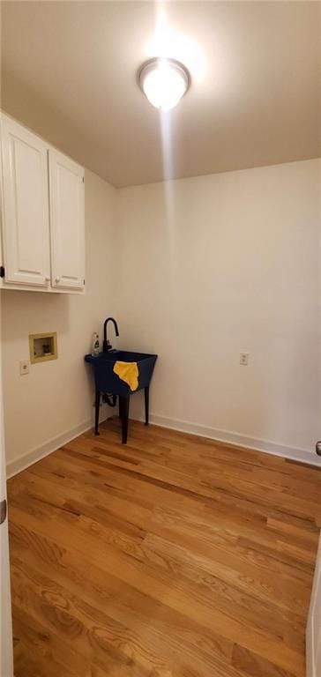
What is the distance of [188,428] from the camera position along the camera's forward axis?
106 inches

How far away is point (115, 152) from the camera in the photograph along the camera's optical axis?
6.75ft

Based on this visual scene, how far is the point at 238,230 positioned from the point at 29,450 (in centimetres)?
250

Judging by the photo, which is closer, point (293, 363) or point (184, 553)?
point (184, 553)

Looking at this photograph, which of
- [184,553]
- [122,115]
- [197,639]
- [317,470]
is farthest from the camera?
[317,470]

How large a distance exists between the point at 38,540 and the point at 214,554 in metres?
0.94

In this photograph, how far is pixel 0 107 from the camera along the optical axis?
1578mm

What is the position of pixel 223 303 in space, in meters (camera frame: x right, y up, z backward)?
(0.57, 0.32, -2.40)

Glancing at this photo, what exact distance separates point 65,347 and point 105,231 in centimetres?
124

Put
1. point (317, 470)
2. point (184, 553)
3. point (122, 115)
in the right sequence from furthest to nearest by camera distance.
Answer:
point (317, 470)
point (122, 115)
point (184, 553)

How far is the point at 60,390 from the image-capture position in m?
2.29

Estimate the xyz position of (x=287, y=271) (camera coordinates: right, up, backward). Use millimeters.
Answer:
(1039, 550, -2145)

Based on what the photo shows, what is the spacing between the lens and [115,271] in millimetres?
2846

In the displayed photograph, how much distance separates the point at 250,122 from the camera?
5.47 feet

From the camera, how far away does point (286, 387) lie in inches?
88.1

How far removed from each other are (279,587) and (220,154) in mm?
2700

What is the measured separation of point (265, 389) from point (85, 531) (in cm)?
171

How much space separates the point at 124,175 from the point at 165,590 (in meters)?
2.96

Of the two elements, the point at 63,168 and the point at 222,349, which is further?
the point at 222,349

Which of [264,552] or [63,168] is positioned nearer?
[264,552]

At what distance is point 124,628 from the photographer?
3.43 ft

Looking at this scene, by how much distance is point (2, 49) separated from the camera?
48.5 inches

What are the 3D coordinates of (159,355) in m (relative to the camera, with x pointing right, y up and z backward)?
(-0.01, -0.18, -2.74)
